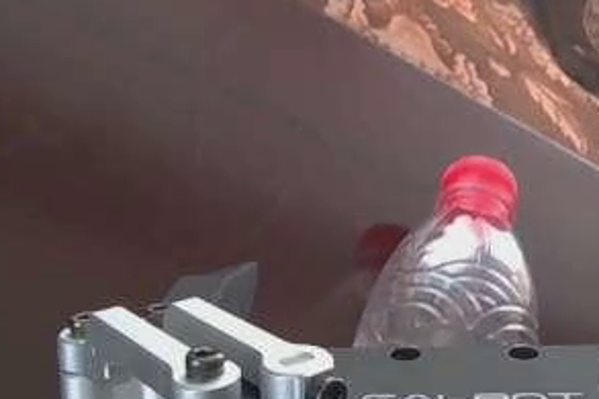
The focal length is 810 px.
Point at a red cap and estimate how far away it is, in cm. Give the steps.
Position in the image: (477, 189)
Edge pixels: (441, 181), (517, 198)
Apparent size = sqrt((517 - 441)^2 + (198 - 181)^2) = 78 px
Real size: about 3.2 cm
Depth = focal length * real size / apparent size = 810 * 3.2 / 78 = 33.2 cm
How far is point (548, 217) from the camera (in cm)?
42.2
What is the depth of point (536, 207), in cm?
41.9
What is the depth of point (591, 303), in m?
0.400
